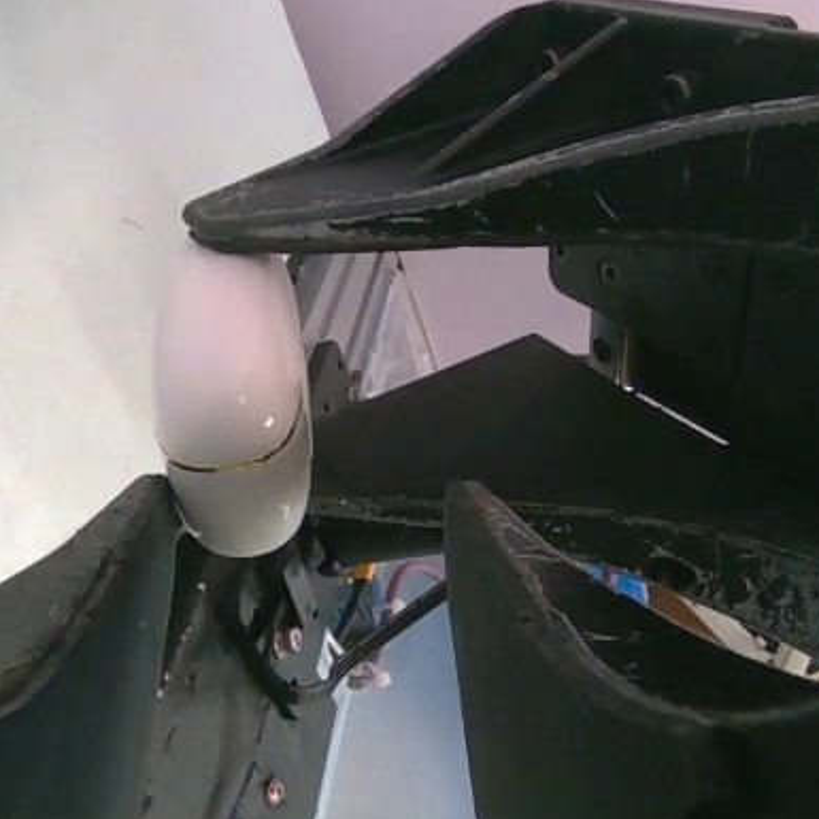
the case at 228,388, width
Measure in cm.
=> 2.3
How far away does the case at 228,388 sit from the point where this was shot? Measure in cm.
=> 13.0
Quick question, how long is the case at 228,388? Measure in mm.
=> 47
